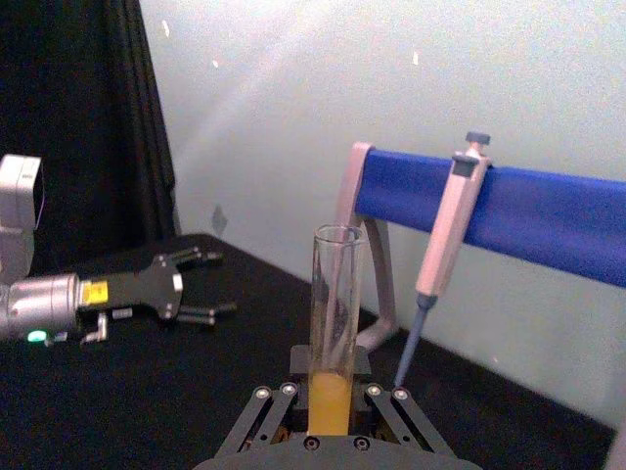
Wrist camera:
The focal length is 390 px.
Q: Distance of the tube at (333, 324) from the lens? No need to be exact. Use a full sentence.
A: The camera sees the tube at (333, 324) at a depth of 0.13 meters.
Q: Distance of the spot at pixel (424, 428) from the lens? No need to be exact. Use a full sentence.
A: The camera sees the spot at pixel (424, 428) at a depth of 0.12 meters.
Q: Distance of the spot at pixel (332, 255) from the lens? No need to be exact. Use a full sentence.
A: The camera sees the spot at pixel (332, 255) at a depth of 0.12 meters.
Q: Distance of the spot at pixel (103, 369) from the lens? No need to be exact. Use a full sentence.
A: The camera sees the spot at pixel (103, 369) at a depth of 0.48 meters.
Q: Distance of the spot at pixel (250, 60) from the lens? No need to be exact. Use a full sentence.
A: The camera sees the spot at pixel (250, 60) at a depth of 0.66 meters.
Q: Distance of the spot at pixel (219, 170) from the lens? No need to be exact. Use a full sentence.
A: The camera sees the spot at pixel (219, 170) at a depth of 0.83 meters.
